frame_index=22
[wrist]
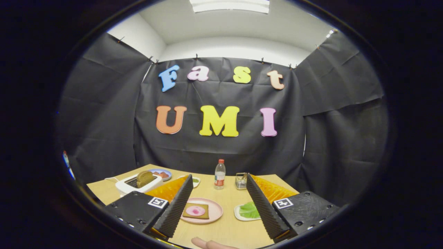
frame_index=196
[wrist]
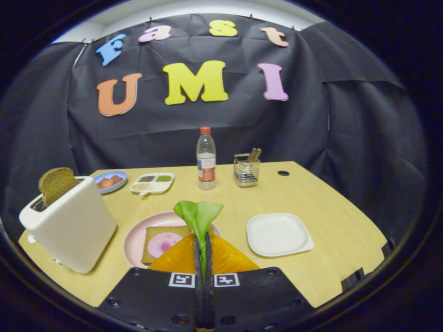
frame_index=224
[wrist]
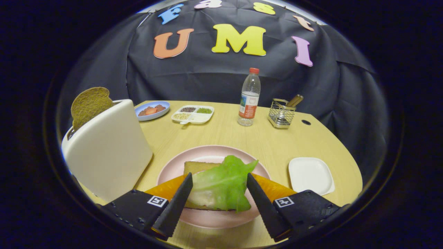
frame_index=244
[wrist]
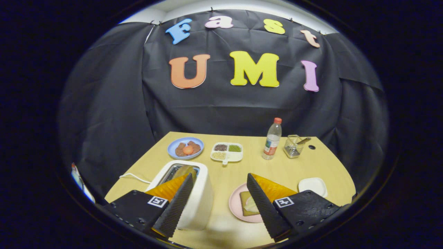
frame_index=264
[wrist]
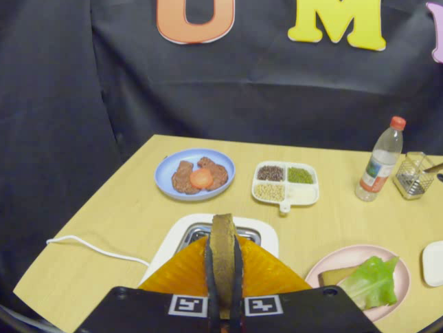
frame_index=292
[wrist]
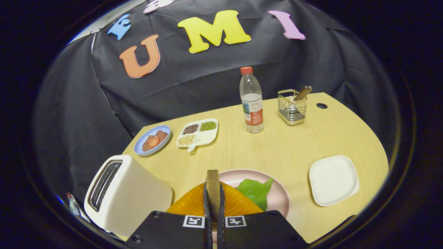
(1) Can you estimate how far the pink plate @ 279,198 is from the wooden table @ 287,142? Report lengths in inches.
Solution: 7.9 inches
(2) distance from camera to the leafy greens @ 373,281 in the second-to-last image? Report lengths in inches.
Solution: 9.7 inches
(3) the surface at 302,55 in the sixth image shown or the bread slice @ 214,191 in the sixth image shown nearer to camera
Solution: the bread slice @ 214,191 in the sixth image shown
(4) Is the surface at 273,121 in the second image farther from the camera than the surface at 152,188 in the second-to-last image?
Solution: yes
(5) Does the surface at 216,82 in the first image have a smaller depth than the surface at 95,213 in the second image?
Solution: no
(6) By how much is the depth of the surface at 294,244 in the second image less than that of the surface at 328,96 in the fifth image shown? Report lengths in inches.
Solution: 15.9 inches
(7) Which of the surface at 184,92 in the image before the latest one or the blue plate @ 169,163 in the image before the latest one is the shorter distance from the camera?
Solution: the blue plate @ 169,163 in the image before the latest one
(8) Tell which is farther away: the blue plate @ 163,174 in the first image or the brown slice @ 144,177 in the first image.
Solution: the blue plate
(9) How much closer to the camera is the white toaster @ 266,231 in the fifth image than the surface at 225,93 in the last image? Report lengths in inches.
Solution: 18.7 inches
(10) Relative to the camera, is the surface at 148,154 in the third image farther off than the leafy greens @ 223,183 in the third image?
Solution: yes
